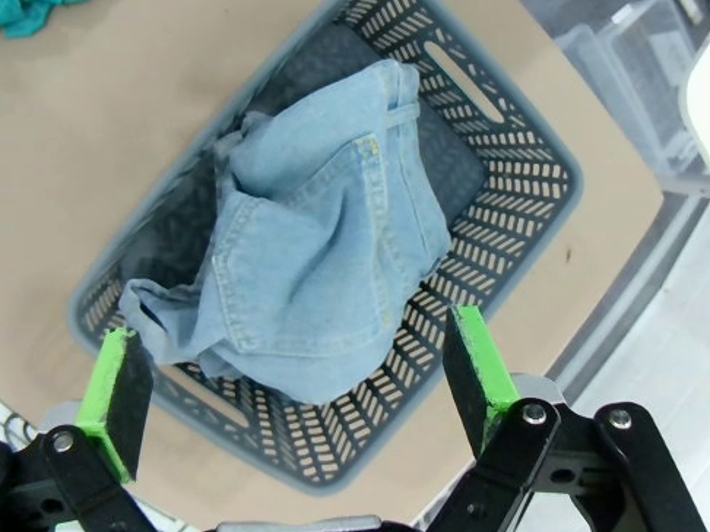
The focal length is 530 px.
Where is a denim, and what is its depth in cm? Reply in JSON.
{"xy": [329, 234], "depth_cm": 30.7}
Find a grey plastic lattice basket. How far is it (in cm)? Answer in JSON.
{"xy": [504, 208], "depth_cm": 42.0}
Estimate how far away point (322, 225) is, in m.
0.310
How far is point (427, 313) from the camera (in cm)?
39.8
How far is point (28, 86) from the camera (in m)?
0.341
